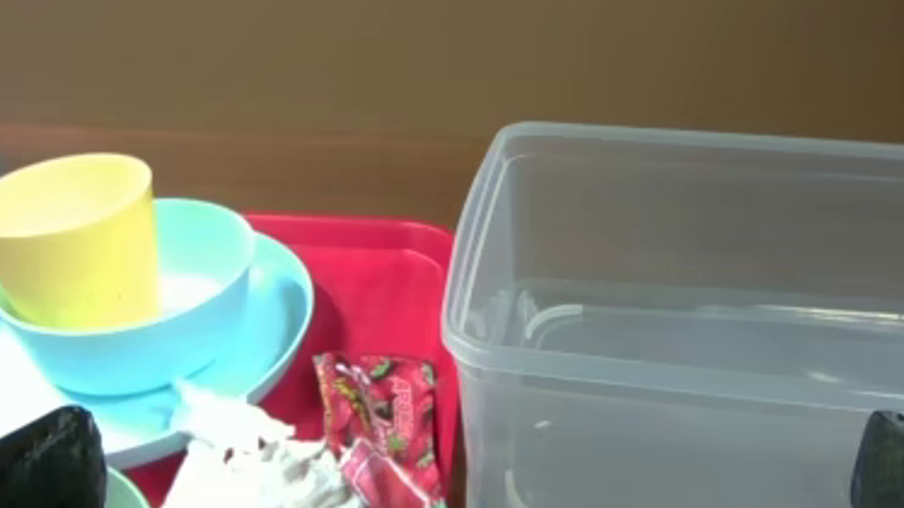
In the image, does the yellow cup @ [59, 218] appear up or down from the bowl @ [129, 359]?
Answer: Up
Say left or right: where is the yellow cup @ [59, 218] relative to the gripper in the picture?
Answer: Left
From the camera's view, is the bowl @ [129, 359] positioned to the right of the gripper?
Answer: No
